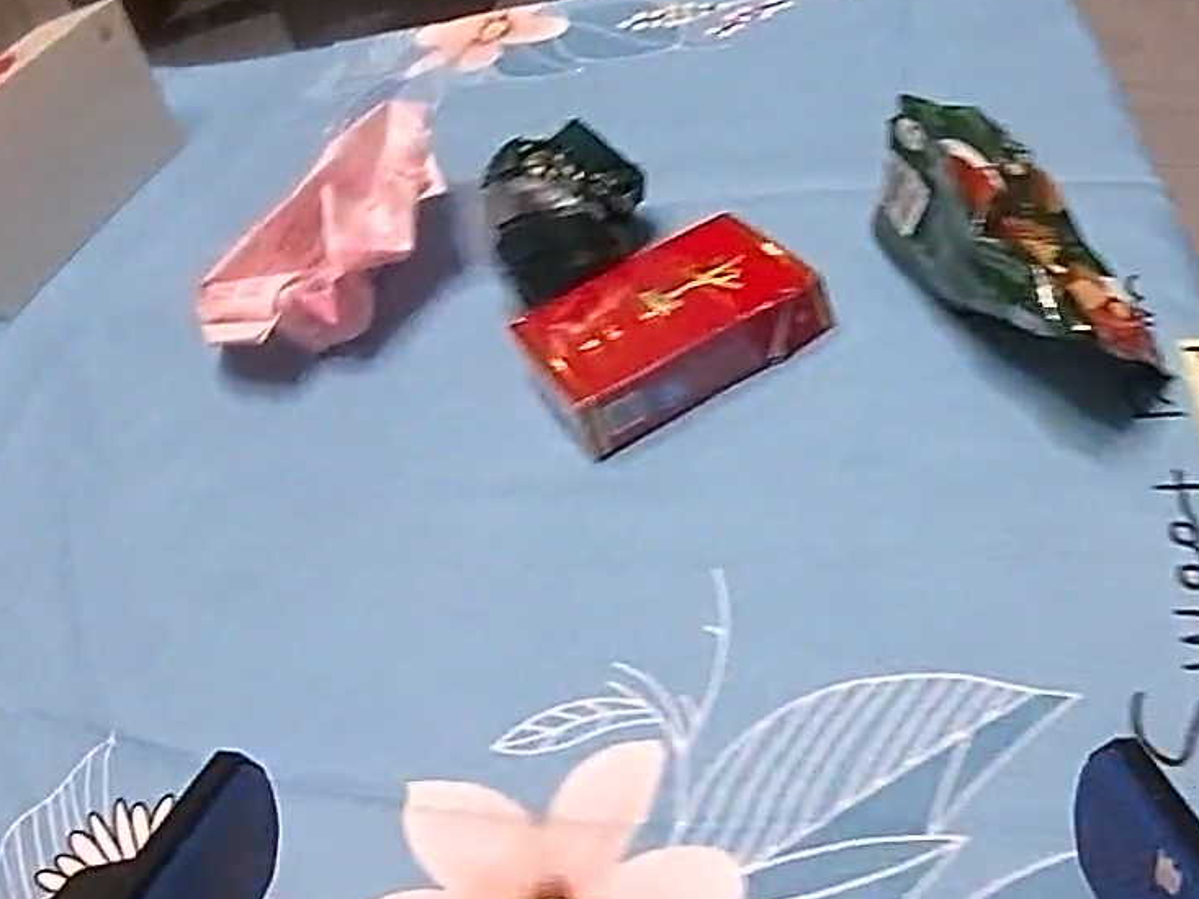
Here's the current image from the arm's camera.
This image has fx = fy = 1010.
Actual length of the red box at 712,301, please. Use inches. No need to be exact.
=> Estimated 4 in.
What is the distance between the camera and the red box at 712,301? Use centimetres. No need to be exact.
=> Its depth is about 31 cm.
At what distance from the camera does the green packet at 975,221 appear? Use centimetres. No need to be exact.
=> 28 cm or so.
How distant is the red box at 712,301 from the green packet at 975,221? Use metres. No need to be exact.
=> My estimate is 0.09 m.
